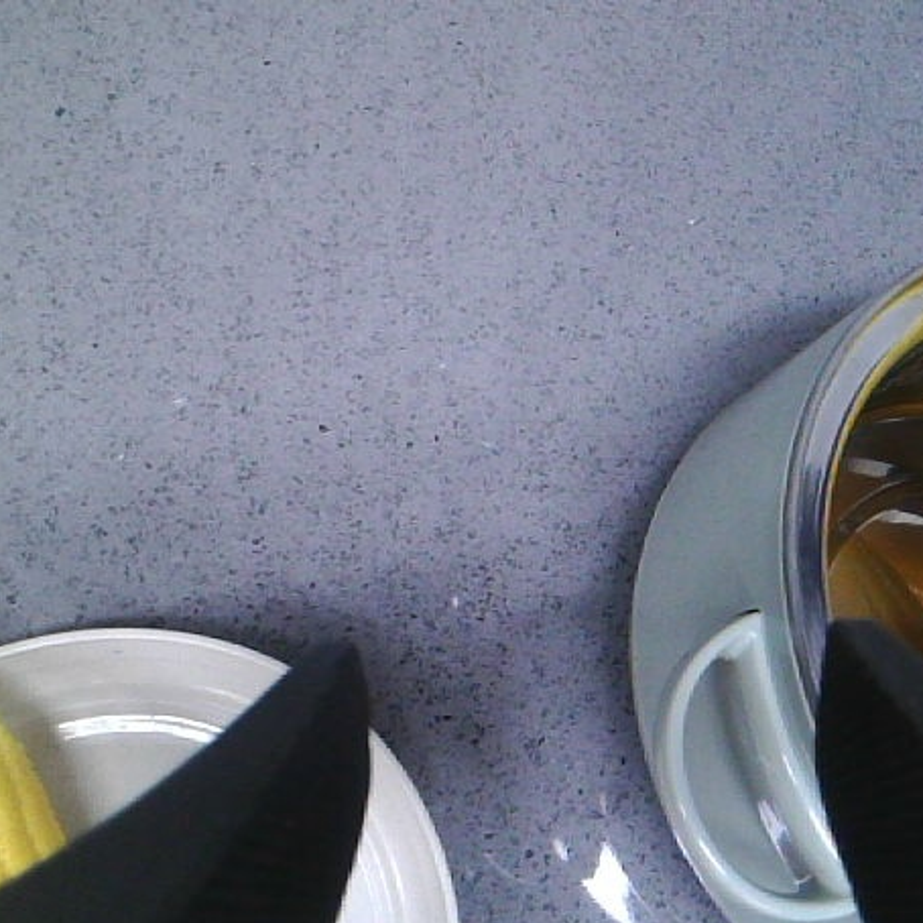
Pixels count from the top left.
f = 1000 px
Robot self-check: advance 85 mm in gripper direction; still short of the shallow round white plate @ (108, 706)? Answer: Yes.
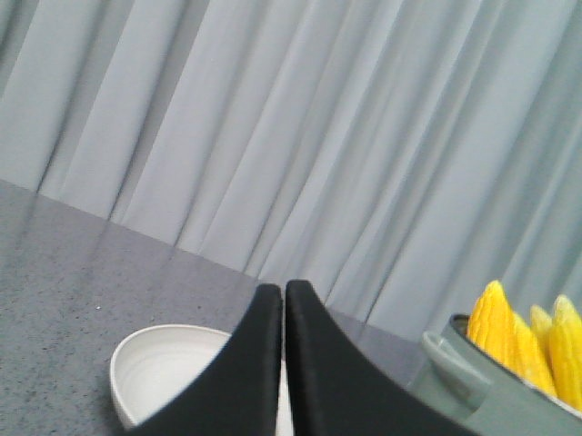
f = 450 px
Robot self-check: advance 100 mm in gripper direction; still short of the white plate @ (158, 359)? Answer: Yes.
